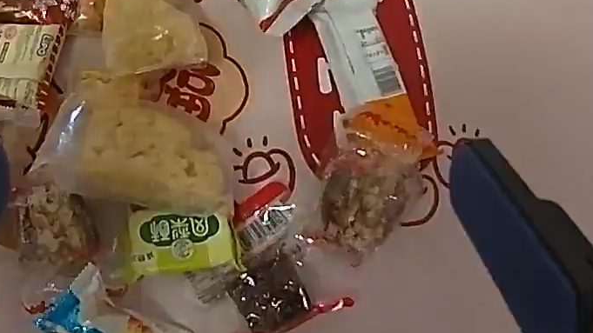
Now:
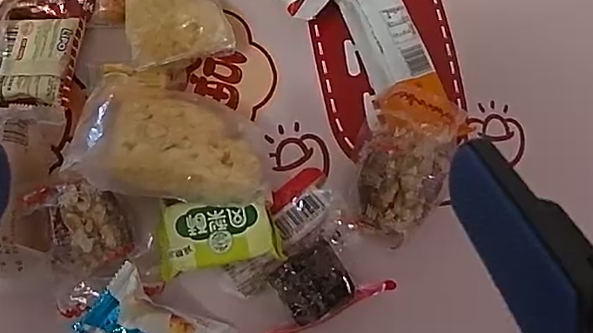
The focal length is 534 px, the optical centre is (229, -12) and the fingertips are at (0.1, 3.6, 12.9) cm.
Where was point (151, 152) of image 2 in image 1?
[118, 158]
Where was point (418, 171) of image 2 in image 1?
[380, 191]
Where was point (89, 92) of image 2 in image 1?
[64, 97]
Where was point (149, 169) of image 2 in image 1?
[115, 174]
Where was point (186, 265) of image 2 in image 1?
[148, 270]
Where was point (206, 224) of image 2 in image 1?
[169, 232]
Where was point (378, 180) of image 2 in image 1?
[340, 198]
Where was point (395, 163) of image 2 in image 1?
[358, 183]
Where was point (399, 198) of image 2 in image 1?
[360, 217]
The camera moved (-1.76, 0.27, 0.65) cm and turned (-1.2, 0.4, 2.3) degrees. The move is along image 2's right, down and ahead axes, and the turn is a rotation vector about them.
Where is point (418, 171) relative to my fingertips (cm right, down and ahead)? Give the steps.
Match in image 1: (380, 191)
Lens distortion: too large to triangulate
Depth ≈ 26.5 cm
Right of the camera ≈ 10.3 cm
Down from the camera ≈ 10.0 cm
From the fingertips = (right, down, depth) − fingertips = (10.3, 10.0, 26.5) − (0.1, 3.6, 12.9) = (10.2, 6.4, 13.6) cm
Between the fingers? no
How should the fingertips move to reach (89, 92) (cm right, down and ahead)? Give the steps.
Match in image 1: (64, 97)
Lens distortion: too large to triangulate
Depth ≈ 33.5 cm
Right of the camera ≈ -9.2 cm
Down from the camera ≈ 6.8 cm
From the fingertips = (right, down, depth) − fingertips = (-9.2, 6.8, 33.5) − (0.1, 3.6, 12.9) = (-9.3, 3.2, 20.6) cm
Between the fingers? no
